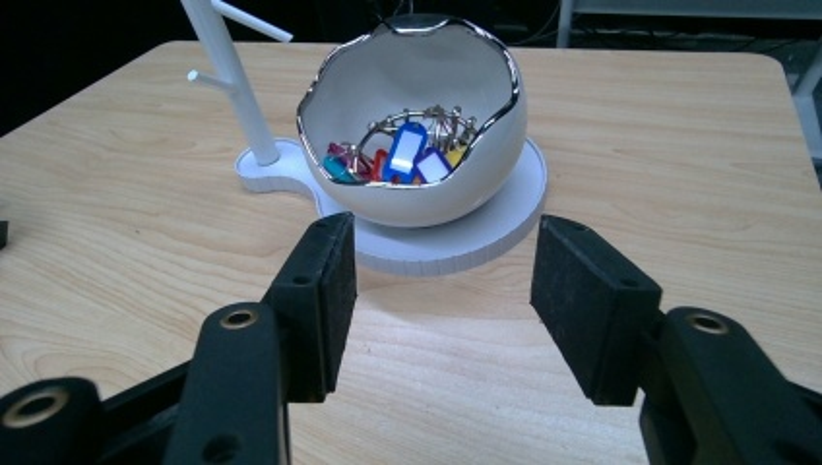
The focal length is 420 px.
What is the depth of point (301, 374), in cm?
7.7
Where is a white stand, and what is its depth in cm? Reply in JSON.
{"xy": [442, 248], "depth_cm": 25.9}
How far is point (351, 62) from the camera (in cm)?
27.7
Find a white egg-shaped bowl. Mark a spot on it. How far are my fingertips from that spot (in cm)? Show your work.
Where the fingertips would meet: pixel (443, 256), depth ≈ 11.2 cm
White egg-shaped bowl: pixel (429, 62), depth ≈ 28.6 cm
Forward = object depth - fingertip depth = 28.6 - 11.2 = 17.4 cm
Right of the fingertips ≈ 0.4 cm
Down from the fingertips ≈ -12.2 cm
Distance = √(forward² + right² + down²) = √(17.4² + 0.4² + (-12.2)²) = 21.3 cm
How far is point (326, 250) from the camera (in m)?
0.086
